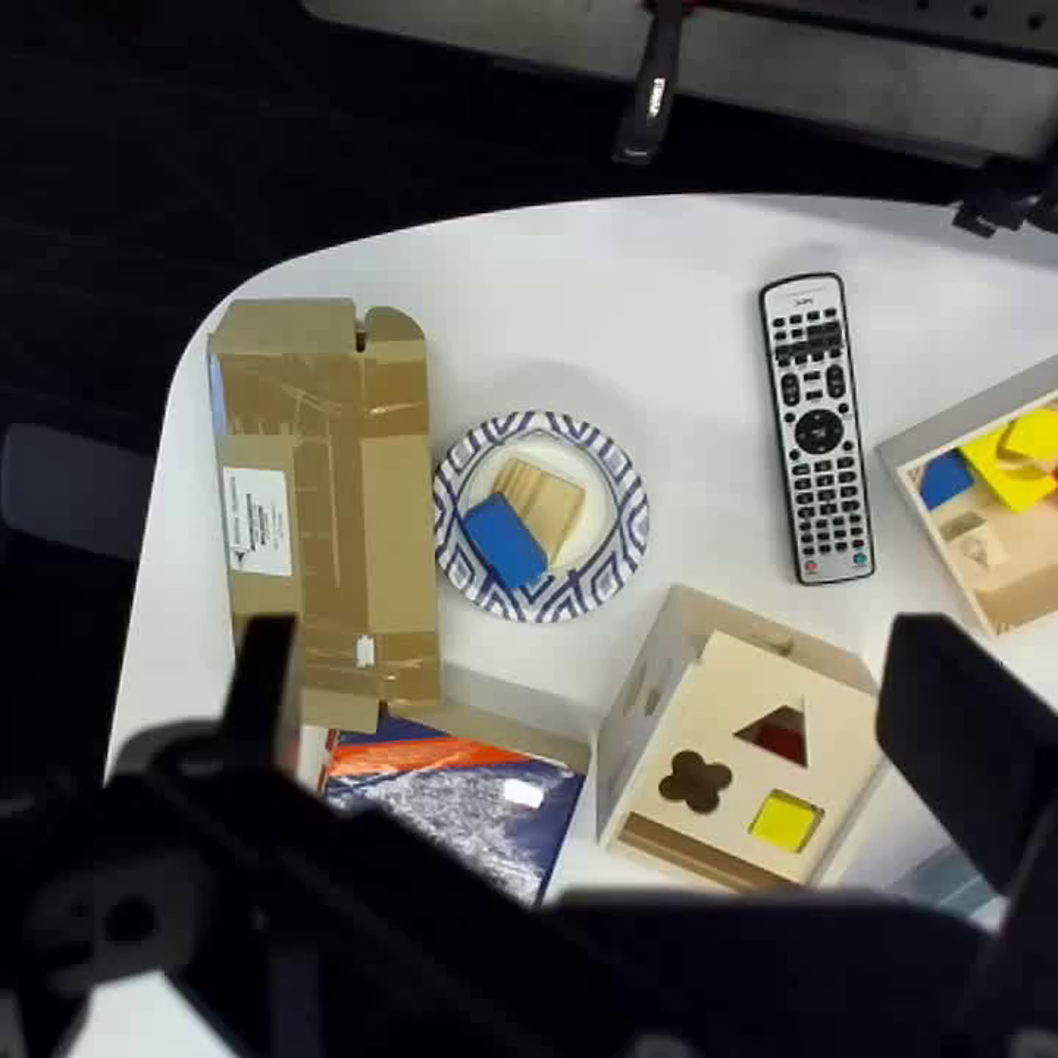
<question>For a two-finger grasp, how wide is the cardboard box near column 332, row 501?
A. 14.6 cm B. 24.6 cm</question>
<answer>A.</answer>
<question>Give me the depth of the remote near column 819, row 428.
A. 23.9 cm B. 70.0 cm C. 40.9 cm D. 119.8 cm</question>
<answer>B.</answer>
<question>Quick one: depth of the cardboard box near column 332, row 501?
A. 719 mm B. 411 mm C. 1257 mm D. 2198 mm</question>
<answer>A.</answer>
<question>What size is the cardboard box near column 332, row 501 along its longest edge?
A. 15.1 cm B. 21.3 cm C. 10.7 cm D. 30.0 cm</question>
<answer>D.</answer>
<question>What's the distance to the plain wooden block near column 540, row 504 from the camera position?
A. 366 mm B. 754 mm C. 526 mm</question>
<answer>B.</answer>
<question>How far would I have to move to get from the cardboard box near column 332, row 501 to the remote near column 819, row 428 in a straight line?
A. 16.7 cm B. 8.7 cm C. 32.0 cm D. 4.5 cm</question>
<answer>C.</answer>
